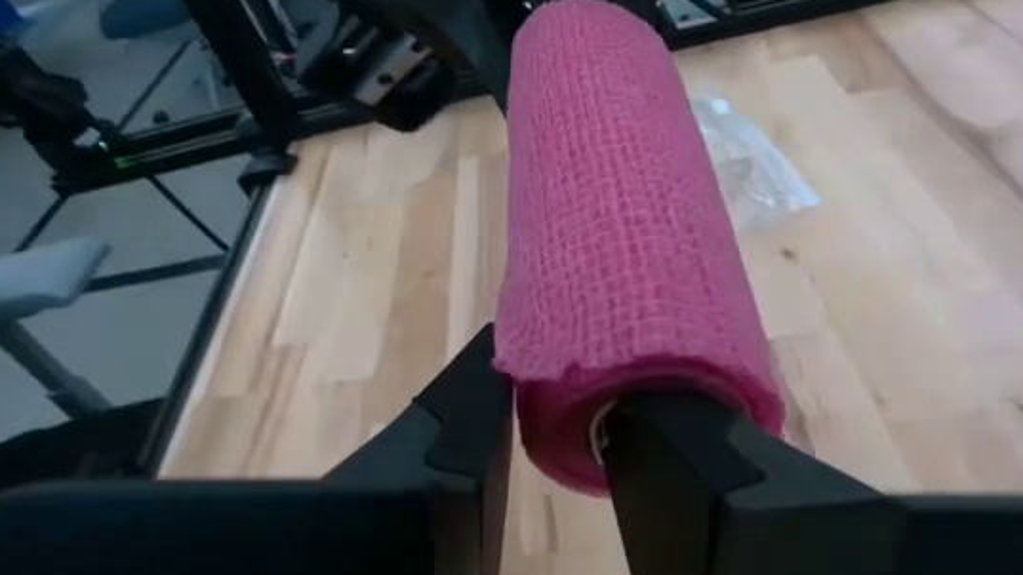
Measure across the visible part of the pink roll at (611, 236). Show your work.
True size ≈ 3.9 cm
Opposite edges: (507, 269), (722, 203)
Size in the image = √((722 - 507)² + (269 - 203)²) = 225 px
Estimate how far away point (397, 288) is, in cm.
43.8
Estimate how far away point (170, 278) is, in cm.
197.3
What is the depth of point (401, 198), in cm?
51.1
